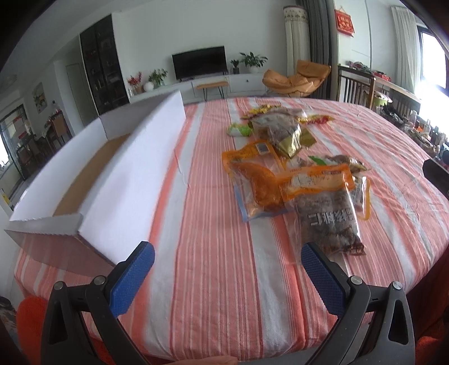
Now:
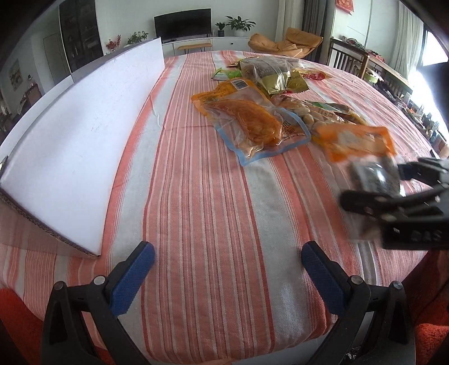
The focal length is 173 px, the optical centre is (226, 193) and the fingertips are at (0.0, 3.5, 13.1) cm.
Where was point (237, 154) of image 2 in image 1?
[242, 213]
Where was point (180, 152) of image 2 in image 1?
[202, 209]
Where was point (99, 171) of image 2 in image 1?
[141, 220]
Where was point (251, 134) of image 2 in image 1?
[257, 197]
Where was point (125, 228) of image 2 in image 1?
[161, 263]
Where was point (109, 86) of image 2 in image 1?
[143, 152]
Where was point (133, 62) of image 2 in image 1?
[160, 123]
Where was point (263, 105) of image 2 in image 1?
[274, 171]
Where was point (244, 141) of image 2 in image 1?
[251, 201]
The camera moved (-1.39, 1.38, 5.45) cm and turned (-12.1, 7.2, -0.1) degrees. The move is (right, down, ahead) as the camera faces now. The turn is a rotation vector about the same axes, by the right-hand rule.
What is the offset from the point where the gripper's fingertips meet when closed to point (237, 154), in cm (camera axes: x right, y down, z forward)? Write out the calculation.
Same point in image 1: (242, 213)
Lens distortion: small
With the camera's turn undone = (242, 213) rotated by (12.1, -7.2, 0.1) degrees = (220, 176)
Parallax in y = 176 - 154 = 22 px
Pixels from centre = 176 - 193 = -17 px
Depth = (focal length * move down - pixels from centre * move ahead) / parallax = (173 * 1.38 - (-17) * 5.45) / 22 = (238.74 - (-92.65)) / 22 = 331.39 / 22 = 15.1 cm
Right of the camera = (x - centre x) * depth / focal length = (237 - 226) * 15.1 / 173 = 1.0 cm
Down from the camera = (y - centre y) * depth / focal length = (154 - 193) * 15.1 / 173 = -3.4 cm
From the fingertips = (right, down, depth) - fingertips = (1.0, -3.4, 15.1) - (0.0, 3.5, 13.1) = (1.0, -6.9, 2.0) cm
Would the fingertips close on that exact spot? no
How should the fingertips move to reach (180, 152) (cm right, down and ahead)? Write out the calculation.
Same point in image 1: (202, 209)
Lens distortion: too large to triangulate
Depth by eye: about 16.1 cm
Right of the camera: about -4.6 cm
Down from the camera: about -3.9 cm
From the fingertips = (right, down, depth) - fingertips = (-4.6, -3.9, 16.1) - (0.0, 3.5, 13.1) = (-4.6, -7.4, 3.0) cm
Would the fingertips close on that exact spot? no
